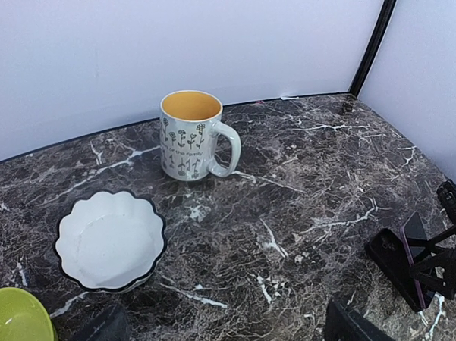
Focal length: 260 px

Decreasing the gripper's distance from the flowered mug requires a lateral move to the left.
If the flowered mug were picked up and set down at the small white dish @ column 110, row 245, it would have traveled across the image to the left.
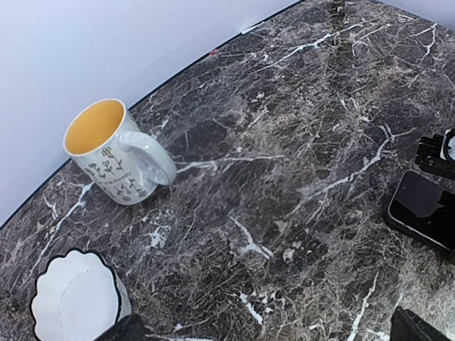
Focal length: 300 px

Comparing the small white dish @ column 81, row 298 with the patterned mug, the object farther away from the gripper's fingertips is the small white dish.
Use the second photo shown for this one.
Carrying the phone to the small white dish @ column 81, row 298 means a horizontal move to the left in the frame.
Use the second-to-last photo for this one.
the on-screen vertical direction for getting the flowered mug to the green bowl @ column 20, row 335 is down
